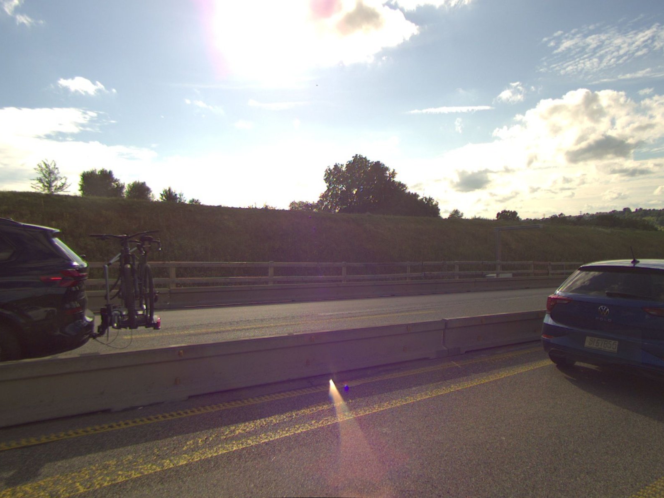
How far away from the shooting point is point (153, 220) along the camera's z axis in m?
45.8

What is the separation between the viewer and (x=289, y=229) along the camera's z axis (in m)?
54.6

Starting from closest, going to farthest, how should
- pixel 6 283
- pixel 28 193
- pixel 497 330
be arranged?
1. pixel 6 283
2. pixel 497 330
3. pixel 28 193

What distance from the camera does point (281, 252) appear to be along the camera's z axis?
49.4 m

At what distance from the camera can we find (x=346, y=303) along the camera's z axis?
11.2 m

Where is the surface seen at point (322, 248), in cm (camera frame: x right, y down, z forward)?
(-126, -4, 5346)

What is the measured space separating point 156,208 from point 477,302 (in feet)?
145

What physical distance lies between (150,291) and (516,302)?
10.5 metres

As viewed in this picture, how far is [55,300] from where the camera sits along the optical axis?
13.7 ft

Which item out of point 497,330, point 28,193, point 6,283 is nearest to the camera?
point 6,283

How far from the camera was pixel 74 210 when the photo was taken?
4215 cm

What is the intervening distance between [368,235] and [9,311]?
5856cm

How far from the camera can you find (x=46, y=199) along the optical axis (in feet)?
139

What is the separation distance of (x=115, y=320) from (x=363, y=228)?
2330 inches

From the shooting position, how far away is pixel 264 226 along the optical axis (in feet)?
175

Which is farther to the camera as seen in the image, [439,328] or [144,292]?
[439,328]

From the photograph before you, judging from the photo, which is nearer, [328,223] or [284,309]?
[284,309]

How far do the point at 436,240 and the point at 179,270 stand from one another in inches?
2658

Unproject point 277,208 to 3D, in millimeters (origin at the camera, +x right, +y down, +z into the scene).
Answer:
(-7904, -5726, 59308)

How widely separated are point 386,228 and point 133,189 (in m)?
39.0

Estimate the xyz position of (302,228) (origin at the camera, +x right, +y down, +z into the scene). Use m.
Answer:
(-4.00, -2.71, 56.16)

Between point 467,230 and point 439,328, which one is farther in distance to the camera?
point 467,230

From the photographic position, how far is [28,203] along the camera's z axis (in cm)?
4068
